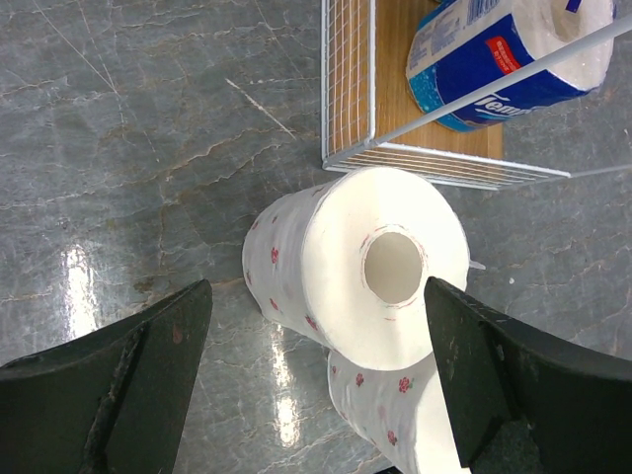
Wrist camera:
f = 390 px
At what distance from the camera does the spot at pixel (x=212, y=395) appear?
279 mm
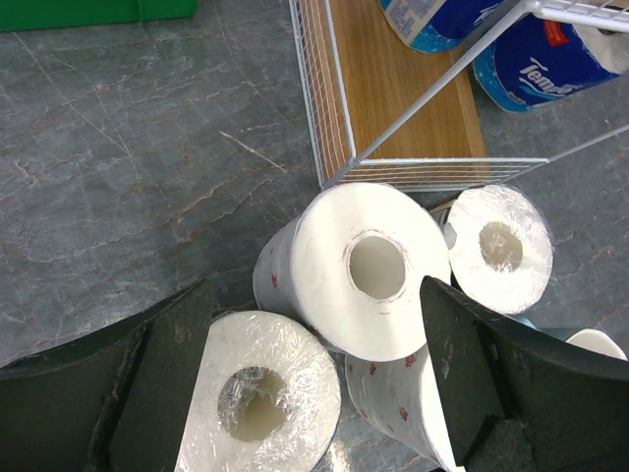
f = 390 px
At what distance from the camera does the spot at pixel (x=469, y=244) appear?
275 mm
